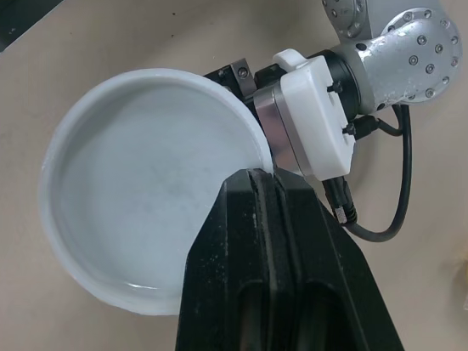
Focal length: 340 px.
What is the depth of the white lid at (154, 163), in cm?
9.7
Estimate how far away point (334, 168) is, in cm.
15.3
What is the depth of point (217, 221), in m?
0.069
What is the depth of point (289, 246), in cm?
6.3
